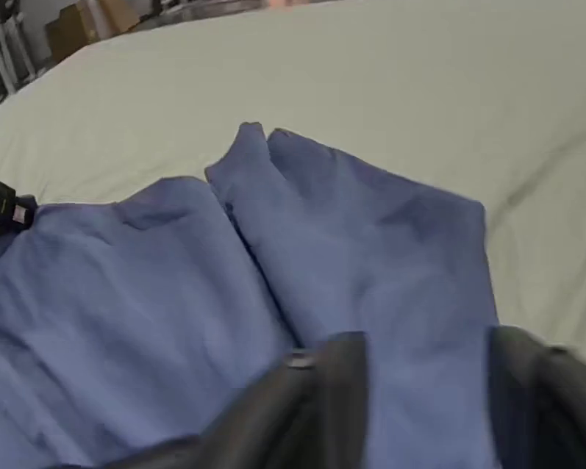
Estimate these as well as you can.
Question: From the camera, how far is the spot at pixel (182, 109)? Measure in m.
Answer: 0.593 m

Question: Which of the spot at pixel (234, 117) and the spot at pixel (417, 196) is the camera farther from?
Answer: the spot at pixel (234, 117)

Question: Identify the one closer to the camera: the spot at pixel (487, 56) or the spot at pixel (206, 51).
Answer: the spot at pixel (487, 56)

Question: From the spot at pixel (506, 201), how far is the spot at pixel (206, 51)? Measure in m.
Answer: 0.720 m

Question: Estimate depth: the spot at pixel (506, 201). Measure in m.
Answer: 0.287 m

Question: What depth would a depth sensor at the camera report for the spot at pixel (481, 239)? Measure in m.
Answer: 0.250 m

